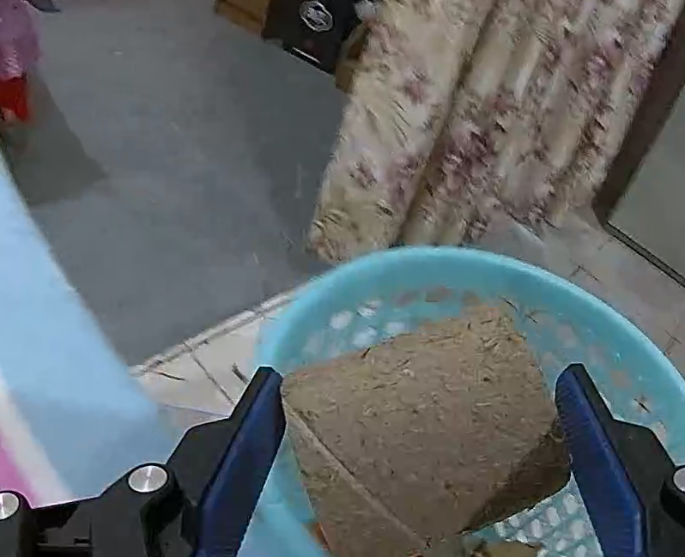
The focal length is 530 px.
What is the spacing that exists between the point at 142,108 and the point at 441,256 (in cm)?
128.7

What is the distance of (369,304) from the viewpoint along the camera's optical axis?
29.8 centimetres

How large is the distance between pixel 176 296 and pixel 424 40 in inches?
23.66

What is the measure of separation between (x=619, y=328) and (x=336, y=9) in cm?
169.5

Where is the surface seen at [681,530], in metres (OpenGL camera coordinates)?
(0.048, -0.039, -0.060)

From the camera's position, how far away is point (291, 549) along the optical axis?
0.551ft

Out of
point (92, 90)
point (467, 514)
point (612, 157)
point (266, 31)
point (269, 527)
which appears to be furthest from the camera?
point (266, 31)

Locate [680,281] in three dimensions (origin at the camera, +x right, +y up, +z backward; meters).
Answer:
(0.969, -0.022, -1.314)

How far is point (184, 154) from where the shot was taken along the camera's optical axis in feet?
4.046

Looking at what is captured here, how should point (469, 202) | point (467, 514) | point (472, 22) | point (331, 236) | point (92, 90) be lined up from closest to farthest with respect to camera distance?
1. point (467, 514)
2. point (472, 22)
3. point (331, 236)
4. point (469, 202)
5. point (92, 90)

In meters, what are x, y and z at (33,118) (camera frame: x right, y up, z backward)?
(-0.839, 0.400, -1.194)

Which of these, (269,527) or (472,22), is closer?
(269,527)

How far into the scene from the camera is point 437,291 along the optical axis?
0.321 m

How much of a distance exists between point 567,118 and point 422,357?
41.76 inches

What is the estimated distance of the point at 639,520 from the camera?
6.4 cm

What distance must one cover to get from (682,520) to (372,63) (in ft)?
2.389

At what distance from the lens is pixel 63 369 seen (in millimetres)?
218

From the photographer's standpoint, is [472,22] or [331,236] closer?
[472,22]

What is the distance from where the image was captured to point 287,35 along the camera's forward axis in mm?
1846

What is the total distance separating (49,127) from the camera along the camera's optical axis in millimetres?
1182

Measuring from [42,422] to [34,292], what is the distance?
0.257 feet

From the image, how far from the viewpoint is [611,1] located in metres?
0.834
